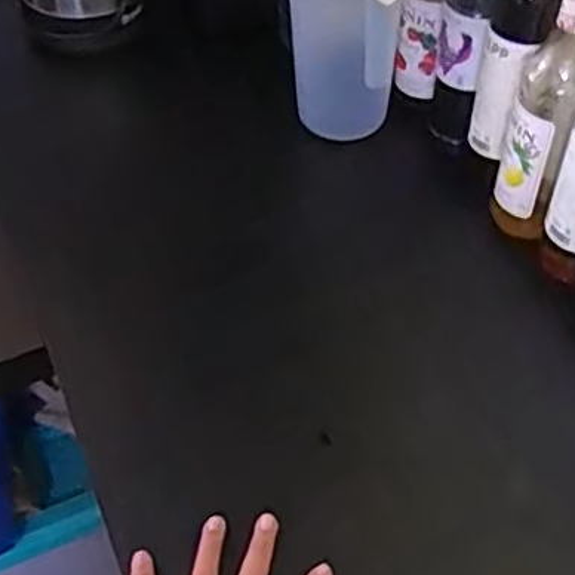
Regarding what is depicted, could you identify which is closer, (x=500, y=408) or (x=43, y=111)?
(x=500, y=408)

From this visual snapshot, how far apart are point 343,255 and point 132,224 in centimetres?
25.3

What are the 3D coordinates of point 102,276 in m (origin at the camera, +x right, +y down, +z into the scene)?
(-0.217, -0.015, 1.009)

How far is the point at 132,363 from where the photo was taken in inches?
40.46

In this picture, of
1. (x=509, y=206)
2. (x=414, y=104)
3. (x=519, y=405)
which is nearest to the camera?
(x=519, y=405)

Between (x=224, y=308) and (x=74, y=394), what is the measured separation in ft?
0.667

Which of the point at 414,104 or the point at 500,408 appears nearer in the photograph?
the point at 500,408

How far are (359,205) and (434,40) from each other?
0.211 m

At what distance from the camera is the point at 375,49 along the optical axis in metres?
0.800

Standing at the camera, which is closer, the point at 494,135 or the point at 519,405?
the point at 519,405

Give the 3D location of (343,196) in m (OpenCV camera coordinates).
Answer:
(0.066, -0.108, 0.973)

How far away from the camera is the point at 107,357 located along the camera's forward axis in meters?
1.019

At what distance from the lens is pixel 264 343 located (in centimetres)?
103.0

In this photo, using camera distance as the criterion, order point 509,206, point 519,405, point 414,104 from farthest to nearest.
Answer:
point 414,104 → point 509,206 → point 519,405

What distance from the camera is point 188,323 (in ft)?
3.356

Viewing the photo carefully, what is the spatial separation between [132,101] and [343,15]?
0.334 metres

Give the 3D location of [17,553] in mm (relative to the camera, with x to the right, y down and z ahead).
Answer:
(-342, 337, 1123)

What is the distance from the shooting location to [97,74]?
40.59 inches

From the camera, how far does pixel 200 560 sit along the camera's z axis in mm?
638

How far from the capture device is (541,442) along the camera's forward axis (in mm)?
729

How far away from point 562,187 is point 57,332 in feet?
1.951

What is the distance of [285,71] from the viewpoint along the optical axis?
3.333 ft

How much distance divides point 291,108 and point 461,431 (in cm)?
45.6
